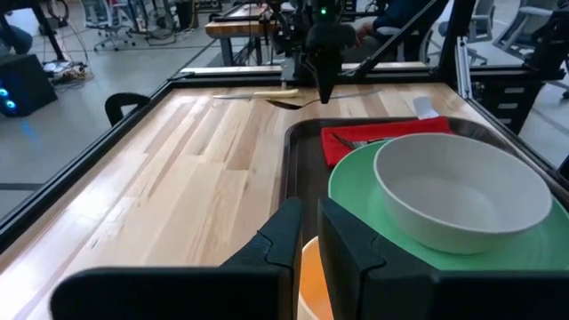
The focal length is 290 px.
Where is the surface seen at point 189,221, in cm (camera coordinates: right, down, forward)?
(-12.9, 7.9, 38.3)

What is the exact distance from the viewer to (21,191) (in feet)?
6.020

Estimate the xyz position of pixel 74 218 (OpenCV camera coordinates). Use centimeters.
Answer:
(-29.6, 7.8, 39.7)

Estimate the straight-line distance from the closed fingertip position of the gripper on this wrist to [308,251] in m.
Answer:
0.125

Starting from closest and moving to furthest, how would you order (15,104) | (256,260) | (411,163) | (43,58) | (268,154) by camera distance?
1. (256,260)
2. (411,163)
3. (268,154)
4. (15,104)
5. (43,58)

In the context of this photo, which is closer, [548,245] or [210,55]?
[548,245]

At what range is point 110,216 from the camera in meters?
0.398

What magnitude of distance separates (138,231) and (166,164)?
15.2 cm

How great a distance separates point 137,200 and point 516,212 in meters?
0.484

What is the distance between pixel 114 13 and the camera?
475.2cm

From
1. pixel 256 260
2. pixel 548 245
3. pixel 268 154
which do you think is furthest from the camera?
pixel 268 154

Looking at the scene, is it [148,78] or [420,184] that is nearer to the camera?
[420,184]

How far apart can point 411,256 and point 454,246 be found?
27.3 centimetres

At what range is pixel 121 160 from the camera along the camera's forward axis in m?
0.513

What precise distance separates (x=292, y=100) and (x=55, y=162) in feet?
7.312

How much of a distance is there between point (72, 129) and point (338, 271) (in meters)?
3.128

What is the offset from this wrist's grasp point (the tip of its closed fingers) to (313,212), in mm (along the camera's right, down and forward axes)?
(26, 47, 276)

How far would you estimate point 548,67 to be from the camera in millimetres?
695

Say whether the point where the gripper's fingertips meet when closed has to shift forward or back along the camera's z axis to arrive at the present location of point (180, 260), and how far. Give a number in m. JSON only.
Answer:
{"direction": "forward", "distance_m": 0.224}

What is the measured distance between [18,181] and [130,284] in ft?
8.580

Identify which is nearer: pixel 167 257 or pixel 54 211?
pixel 167 257

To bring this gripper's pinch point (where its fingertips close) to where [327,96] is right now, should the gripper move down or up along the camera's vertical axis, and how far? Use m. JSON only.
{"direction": "up", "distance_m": 0.130}

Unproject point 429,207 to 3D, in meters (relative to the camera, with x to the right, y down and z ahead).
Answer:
(0.186, 0.058, 0.371)

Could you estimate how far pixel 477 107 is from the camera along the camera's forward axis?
0.610 meters

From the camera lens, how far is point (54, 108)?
2938mm

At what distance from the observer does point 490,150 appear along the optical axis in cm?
35.1

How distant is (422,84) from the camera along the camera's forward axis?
0.745m
